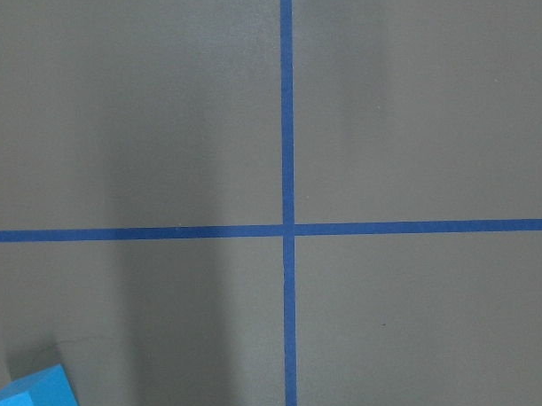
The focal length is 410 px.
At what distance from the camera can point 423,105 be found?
34.9cm

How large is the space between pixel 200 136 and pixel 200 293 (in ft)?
0.447

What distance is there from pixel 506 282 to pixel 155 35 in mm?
371

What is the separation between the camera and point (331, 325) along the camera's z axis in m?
0.359

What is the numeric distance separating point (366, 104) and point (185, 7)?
174 millimetres

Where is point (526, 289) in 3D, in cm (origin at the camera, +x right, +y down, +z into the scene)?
(22.4, 7.6, 35.7)

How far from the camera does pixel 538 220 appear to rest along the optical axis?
35.4 centimetres

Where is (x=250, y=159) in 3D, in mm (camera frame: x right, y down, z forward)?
(-18, -38, 352)

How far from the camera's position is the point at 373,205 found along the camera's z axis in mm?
354

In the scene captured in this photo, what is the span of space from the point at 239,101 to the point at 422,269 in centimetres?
21.6

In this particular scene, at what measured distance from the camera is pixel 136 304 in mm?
358

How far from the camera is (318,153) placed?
352 mm

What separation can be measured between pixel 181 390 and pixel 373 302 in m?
0.186

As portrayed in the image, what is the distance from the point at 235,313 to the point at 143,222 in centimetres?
11.3

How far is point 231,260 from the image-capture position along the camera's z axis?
356 mm

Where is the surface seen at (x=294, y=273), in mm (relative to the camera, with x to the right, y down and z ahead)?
(21, 61, 357)

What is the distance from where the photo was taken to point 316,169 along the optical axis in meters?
0.352

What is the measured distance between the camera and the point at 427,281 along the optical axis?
1.171ft
